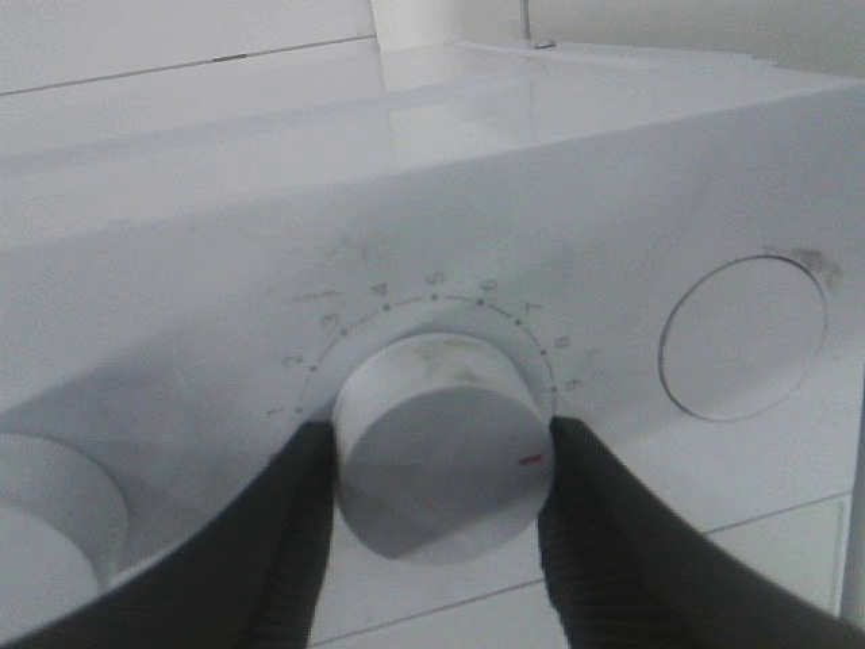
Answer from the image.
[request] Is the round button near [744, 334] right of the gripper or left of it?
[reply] Right
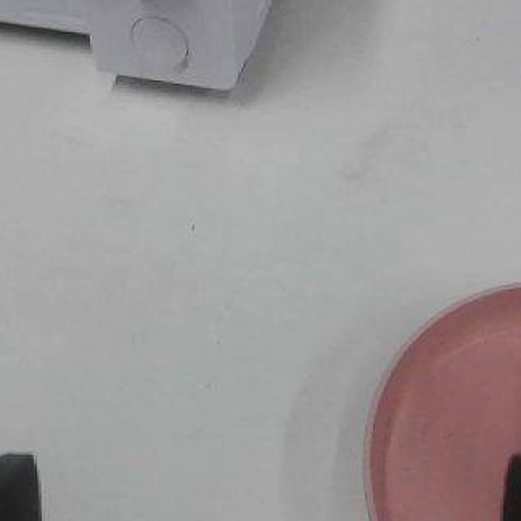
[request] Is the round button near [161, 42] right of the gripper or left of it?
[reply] Left
